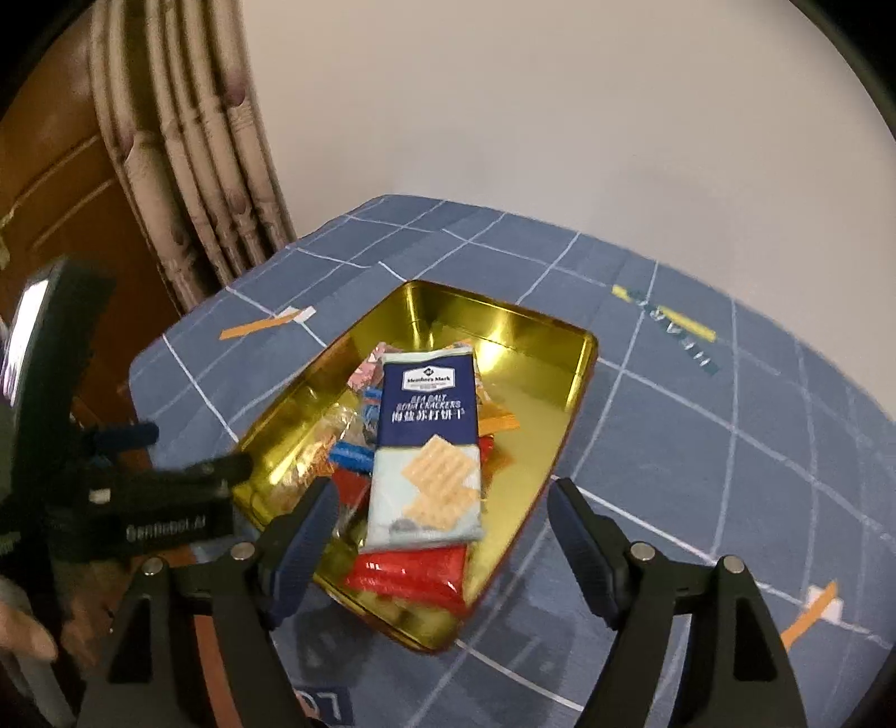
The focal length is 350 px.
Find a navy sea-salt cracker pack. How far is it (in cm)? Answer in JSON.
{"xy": [424, 491], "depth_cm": 15.7}
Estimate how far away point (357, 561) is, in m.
0.15
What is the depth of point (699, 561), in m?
0.16
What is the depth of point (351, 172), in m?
0.64
